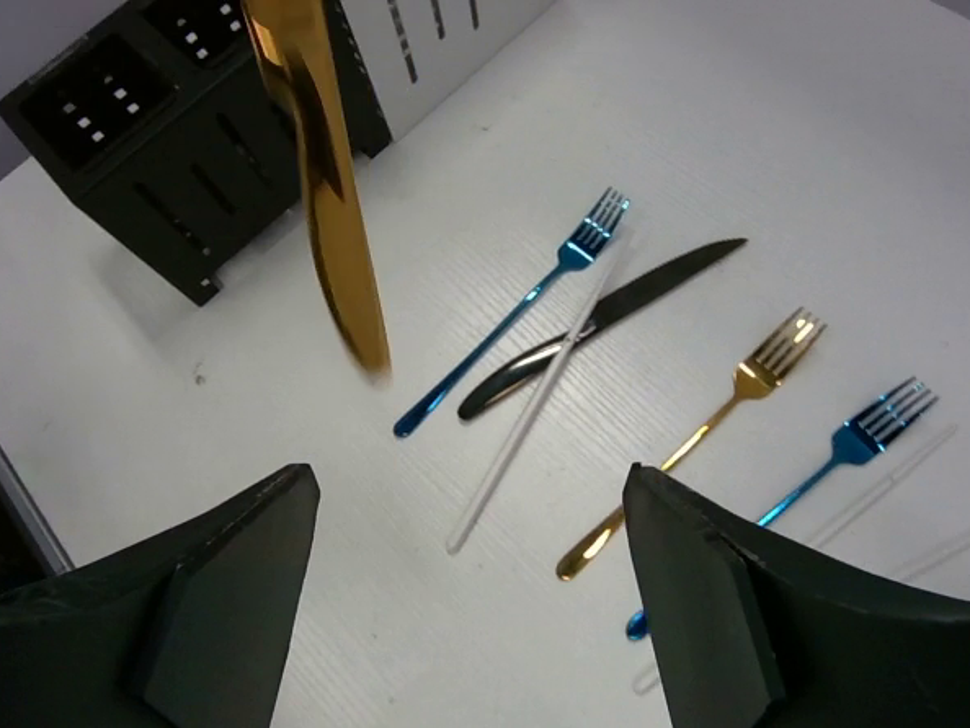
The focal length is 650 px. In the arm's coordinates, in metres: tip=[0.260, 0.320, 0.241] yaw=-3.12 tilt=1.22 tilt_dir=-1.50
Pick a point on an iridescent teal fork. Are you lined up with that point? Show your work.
Iridescent teal fork: at (593, 232)
Where the gripper would land, going straight down: (532, 569)
Gap right in the image ≈ 0.049 m
Gap up in the image ≈ 0.215 m
Image right, in the arm's axes = (cos(yaw), sin(yaw)) = (cos(-3.12), sin(-3.12)) = (-1.000, -0.022)
Image up, in the arm's axes = (-sin(yaw), cos(yaw)) = (0.022, -1.000)
Move = gap right × image right + gap up × image up = 0.049 × (-1.000, -0.022) + 0.215 × (0.022, -1.000) = (-0.044, -0.216) m
New position = tip + move = (0.260, 0.320) + (-0.044, -0.216) = (0.216, 0.104) m
Distance to move = √((-0.044)² + (-0.216)²) = 0.220 m
Lined up (within 0.02 m)? 0.220 ≥ 0.02, so no
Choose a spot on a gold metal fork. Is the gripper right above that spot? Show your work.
Gold metal fork: at (763, 371)
Where the gripper would land, going straight down: (532, 569)
Gap right in the image ≈ 0.141 m
Gap up in the image ≈ 0.111 m
Image right, in the arm's axes = (cos(yaw), sin(yaw)) = (cos(-3.12), sin(-3.12)) = (-1.000, -0.022)
Image up, in the arm's axes = (-sin(yaw), cos(yaw)) = (0.022, -1.000)
Move = gap right × image right + gap up × image up = 0.141 × (-1.000, -0.022) + 0.111 × (0.022, -1.000) = (-0.139, -0.114) m
New position = tip + move = (0.260, 0.320) + (-0.139, -0.114) = (0.121, 0.206) m
Distance to move = √((-0.139)² + (-0.114)²) = 0.180 m
Lined up (within 0.02 m)? 0.180 ≥ 0.02, so no
